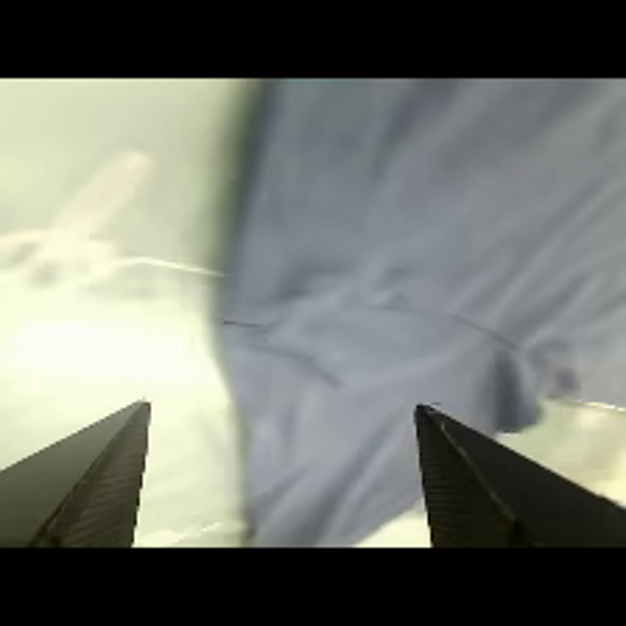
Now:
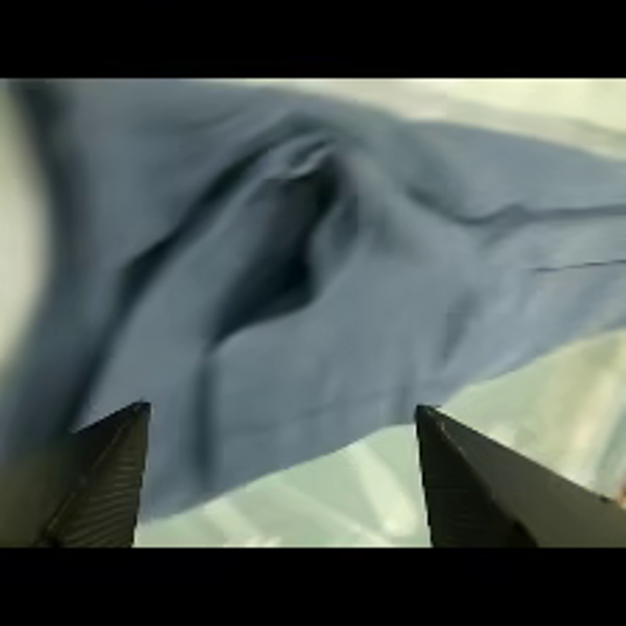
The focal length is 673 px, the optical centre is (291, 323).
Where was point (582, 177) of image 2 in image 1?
out of view
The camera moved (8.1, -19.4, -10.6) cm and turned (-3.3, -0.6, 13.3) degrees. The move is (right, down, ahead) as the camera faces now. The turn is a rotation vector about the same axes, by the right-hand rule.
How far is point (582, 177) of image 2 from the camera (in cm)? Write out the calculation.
Match in image 1: out of view, so can't triangulate
Estimated depth ≈ 43.9 cm
